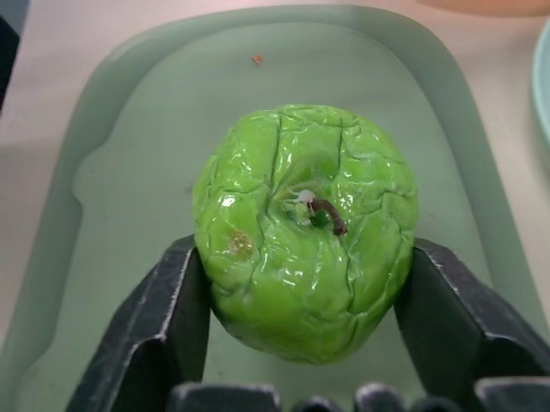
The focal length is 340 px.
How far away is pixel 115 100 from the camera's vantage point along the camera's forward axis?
0.587 feet

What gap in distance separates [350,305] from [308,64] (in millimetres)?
143

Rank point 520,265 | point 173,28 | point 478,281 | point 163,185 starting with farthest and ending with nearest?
1. point 173,28
2. point 163,185
3. point 520,265
4. point 478,281

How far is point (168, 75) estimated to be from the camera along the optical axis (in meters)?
0.183

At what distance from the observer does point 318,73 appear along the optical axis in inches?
6.87

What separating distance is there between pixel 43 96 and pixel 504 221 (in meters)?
0.237

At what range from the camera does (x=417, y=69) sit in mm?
170

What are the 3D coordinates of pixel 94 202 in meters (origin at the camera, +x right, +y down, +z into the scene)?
(-0.081, -0.001, 0.155)

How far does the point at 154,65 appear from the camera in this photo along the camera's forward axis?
0.187m

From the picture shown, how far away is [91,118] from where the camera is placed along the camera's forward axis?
176mm

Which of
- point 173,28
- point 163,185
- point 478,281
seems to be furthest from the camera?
point 173,28

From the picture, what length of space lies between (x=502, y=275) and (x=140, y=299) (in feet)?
0.407

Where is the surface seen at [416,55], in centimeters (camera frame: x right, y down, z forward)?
(7.5, -7.7, 17.4)

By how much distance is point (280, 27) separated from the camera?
0.189 metres

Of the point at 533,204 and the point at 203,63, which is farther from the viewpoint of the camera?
the point at 203,63

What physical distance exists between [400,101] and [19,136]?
0.644 ft

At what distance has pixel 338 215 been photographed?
0.246 ft

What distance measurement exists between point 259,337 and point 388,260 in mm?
32

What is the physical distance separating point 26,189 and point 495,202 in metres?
0.210

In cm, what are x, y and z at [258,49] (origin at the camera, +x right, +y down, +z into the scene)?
(-0.7, -8.5, 18.4)

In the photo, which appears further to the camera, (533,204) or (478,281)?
(533,204)

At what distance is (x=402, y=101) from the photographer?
0.530 ft
